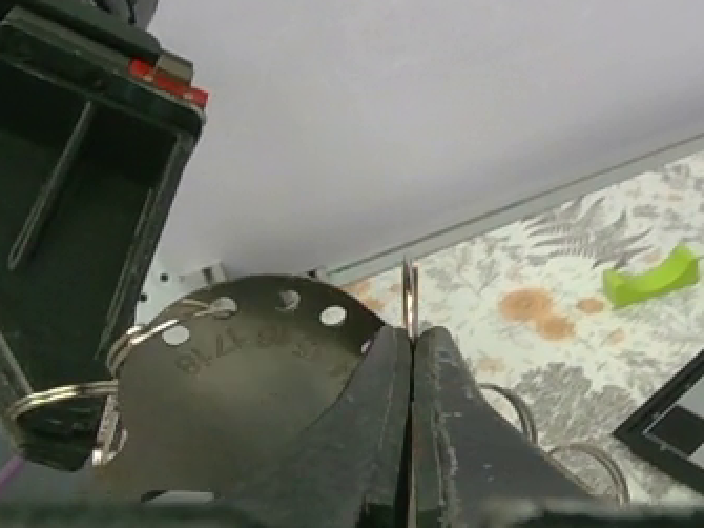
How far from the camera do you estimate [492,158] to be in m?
0.946

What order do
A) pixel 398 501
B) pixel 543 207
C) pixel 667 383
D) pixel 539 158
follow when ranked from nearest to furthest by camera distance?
pixel 398 501
pixel 667 383
pixel 543 207
pixel 539 158

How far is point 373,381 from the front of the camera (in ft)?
0.385

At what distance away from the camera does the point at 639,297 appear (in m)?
0.732

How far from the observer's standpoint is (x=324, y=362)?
156 millimetres

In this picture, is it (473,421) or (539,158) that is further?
(539,158)

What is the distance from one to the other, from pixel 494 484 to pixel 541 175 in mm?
917

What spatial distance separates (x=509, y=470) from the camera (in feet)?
0.286

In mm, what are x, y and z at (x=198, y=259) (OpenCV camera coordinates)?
(-150, -5, 916)

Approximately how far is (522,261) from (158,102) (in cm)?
63.1

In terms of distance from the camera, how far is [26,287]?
181mm

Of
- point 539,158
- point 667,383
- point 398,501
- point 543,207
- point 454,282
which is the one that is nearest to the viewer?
point 398,501

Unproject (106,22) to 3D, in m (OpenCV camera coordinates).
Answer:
(-0.058, -0.058, 0.219)

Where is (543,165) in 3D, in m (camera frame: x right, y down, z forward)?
(0.208, -0.107, 0.968)

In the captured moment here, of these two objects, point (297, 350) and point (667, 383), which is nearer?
point (297, 350)

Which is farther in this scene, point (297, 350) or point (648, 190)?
point (648, 190)

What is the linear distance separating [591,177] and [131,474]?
0.817 metres

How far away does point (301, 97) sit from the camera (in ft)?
2.810

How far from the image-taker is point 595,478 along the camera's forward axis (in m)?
0.601

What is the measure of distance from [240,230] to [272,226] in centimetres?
3.2

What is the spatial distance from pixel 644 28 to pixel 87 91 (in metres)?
0.823

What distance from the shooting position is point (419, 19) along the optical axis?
33.38 inches

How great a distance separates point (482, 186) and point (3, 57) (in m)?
0.787
